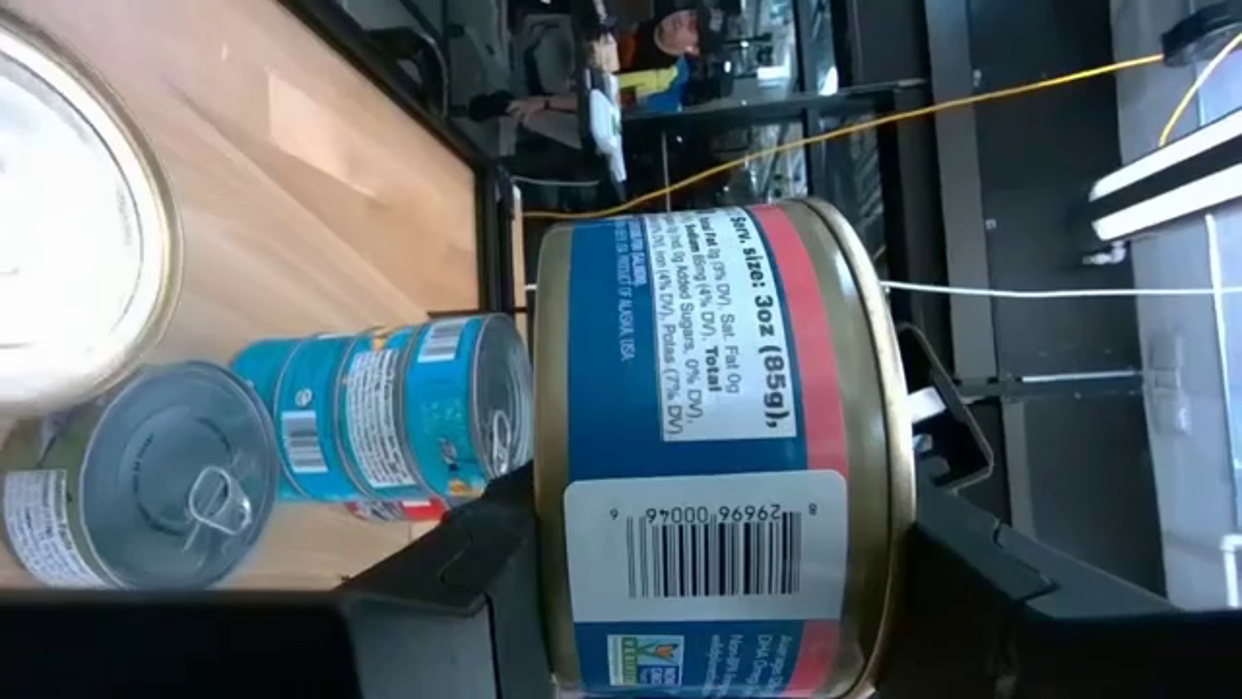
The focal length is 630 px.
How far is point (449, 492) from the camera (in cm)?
28.0
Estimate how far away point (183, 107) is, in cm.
32.3
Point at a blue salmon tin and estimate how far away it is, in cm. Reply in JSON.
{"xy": [709, 451], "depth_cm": 7.0}
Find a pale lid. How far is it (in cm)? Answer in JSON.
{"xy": [70, 245], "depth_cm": 14.1}
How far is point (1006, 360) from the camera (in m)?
2.164
